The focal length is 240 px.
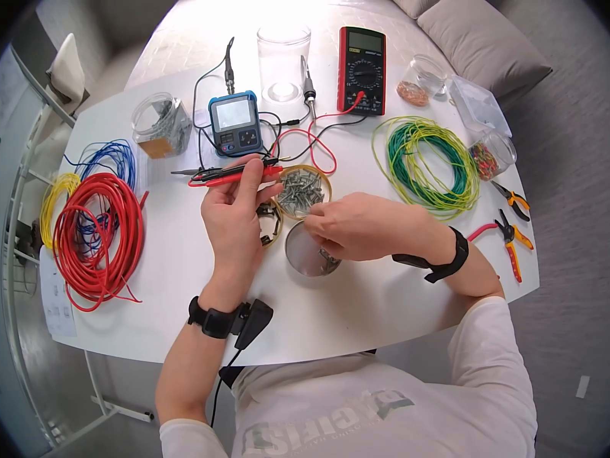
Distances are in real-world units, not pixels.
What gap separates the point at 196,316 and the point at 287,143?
0.293 m

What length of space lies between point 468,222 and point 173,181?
534mm

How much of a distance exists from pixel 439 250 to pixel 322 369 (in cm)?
26.8

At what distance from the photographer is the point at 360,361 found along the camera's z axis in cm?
34.6

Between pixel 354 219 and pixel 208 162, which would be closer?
pixel 354 219

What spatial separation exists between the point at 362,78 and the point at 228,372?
2.146 feet

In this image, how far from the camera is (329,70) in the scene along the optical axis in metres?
0.432

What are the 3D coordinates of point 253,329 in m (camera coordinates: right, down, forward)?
(-0.065, 0.124, 0.269)

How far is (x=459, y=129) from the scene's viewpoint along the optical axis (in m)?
0.431

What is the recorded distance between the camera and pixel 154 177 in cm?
34.4

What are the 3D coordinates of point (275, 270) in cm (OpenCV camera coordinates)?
(-4.2, 5.9, 32.7)

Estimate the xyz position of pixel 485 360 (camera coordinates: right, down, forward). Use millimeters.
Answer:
(211, 151, 181)

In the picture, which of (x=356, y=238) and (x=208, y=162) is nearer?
(x=356, y=238)

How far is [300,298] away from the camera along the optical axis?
31.9cm

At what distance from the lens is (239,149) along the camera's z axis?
34.0 cm

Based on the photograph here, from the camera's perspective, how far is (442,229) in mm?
233

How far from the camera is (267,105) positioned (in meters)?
0.405

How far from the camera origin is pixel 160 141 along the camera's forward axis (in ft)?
1.128

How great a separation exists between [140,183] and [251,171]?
262 mm

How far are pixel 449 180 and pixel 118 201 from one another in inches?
23.40

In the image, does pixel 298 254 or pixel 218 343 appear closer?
pixel 218 343
